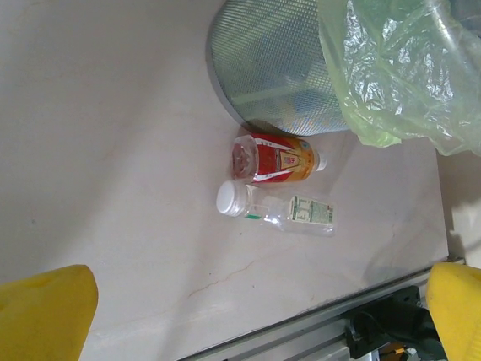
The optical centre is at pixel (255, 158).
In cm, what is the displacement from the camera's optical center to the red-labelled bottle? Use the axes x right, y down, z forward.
[1.0, 0.0, 38.0]
